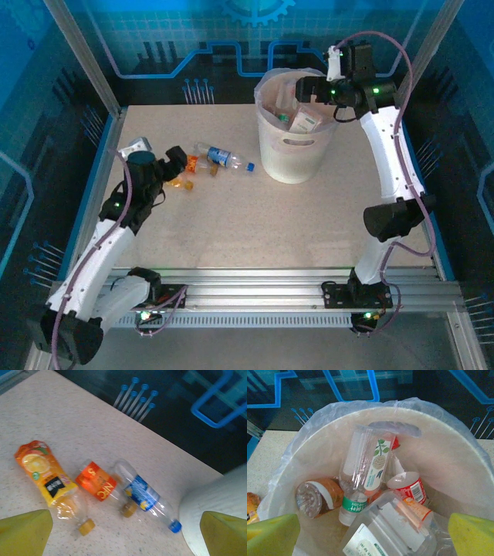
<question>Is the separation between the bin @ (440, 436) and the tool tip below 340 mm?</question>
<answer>yes</answer>
